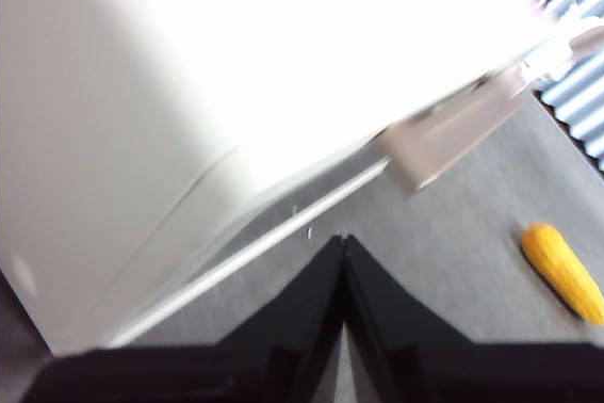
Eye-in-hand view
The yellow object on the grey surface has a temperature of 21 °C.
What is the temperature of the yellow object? The yellow object's temperature is 21 °C.
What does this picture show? It shows a close, blurry view of a big white boxy object on a grey surface, with a yellow elongated item to the right and a black gripper at the bottom.
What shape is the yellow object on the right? Long with a rounded end
Which is the more distant of the yellow corn cob located at (x=566, y=271) and the blurred white oven located at (x=208, y=27)? The yellow corn cob.
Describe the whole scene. A large, blurry white object with flat sides fills the upper left, resting above a dark grey surface. A yellow, elongated object lies on the surface at the right, and a ridged, pale blue-grey area shows in the top right corner. Dark gripper fingers are visible along the bottom edge.
The yellow corn cob located at (x=566, y=271) width, in meters? No need to be exact. About 0.05 meters.
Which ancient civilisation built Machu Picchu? The Inca
